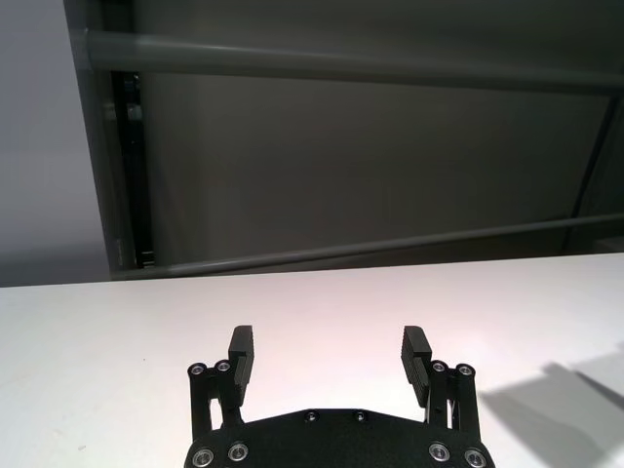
What distance is pixel x=536, y=217 from the camera at? (Unit: centimeters)
129.1
Distance of pixel x=576, y=345 from the lens? (Unit: centimeters)
35.7
Which is further into the scene, pixel x=141, y=391 or pixel x=561, y=126?
pixel x=561, y=126
